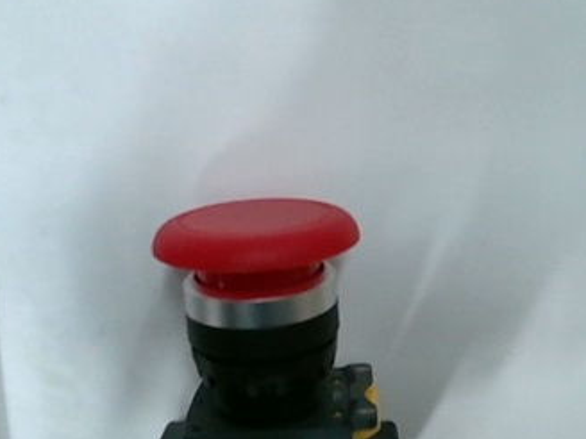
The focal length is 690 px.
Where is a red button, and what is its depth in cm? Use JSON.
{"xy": [256, 238], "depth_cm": 14.3}
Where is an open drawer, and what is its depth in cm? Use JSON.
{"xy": [501, 43], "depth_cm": 17.7}
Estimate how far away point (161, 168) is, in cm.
18.0
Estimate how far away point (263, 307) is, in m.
0.137
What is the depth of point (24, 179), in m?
0.179
